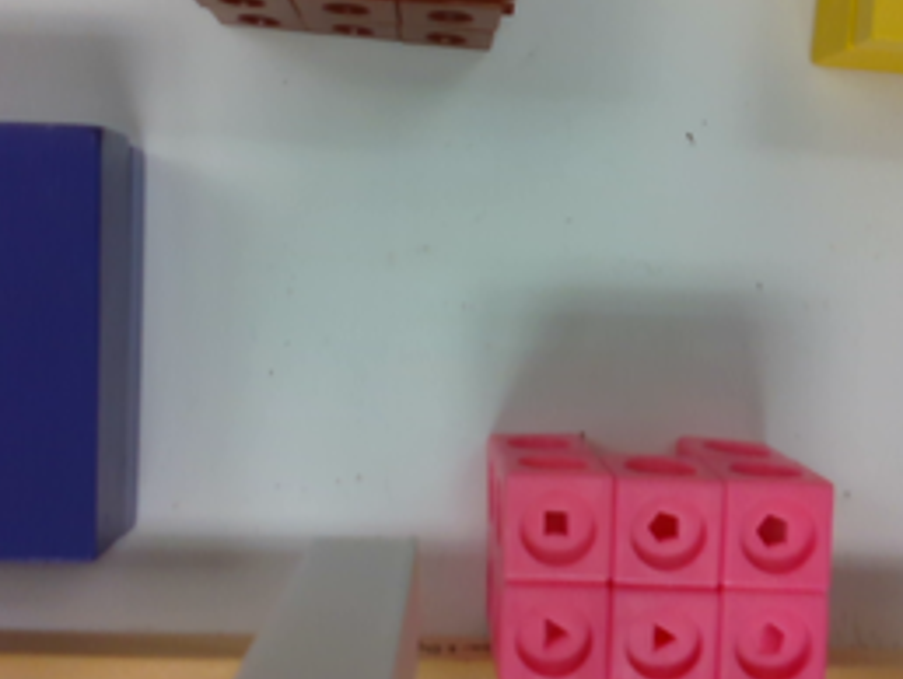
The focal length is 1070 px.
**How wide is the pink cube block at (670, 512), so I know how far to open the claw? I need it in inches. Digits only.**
0.7

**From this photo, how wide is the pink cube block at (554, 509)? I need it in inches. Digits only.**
0.8

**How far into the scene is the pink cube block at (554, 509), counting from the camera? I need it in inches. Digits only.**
7.5

